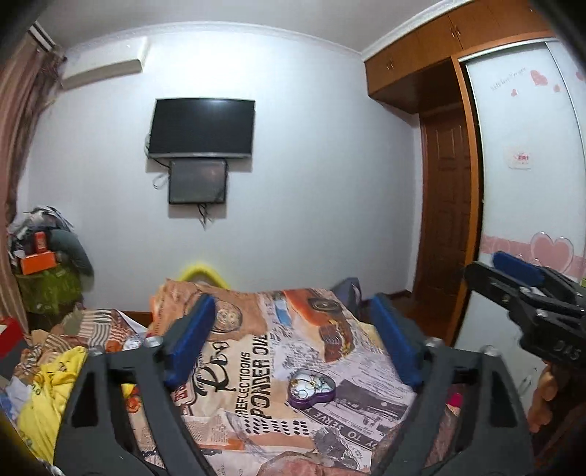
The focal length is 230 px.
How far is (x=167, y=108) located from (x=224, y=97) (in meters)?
0.42

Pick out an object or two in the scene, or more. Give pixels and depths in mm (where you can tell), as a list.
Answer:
- printed bedspread [256,352]: 516 mm
- wardrobe [527,183]
- purple heart-shaped tin [311,389]: 389 mm
- dark television [201,126]: 1272 mm

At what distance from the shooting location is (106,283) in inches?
47.93

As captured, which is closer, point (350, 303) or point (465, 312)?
point (465, 312)

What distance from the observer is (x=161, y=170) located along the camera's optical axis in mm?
1288

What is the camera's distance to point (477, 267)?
4.46 inches

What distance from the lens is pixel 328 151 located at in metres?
1.69

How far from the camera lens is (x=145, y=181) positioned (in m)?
1.26

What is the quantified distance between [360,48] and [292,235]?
192.3 cm

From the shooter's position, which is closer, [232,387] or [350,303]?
[232,387]

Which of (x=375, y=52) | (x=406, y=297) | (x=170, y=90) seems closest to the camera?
(x=170, y=90)

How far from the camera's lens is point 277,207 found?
1608 mm

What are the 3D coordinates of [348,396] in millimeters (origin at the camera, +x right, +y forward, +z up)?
(116, 377, -337)

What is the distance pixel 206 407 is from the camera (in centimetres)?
30.9

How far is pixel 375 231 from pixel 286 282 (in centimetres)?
92.9

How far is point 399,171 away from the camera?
197.9cm

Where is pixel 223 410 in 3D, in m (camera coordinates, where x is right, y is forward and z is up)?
(-0.125, 0.298, -0.311)

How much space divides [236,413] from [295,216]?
4.752ft
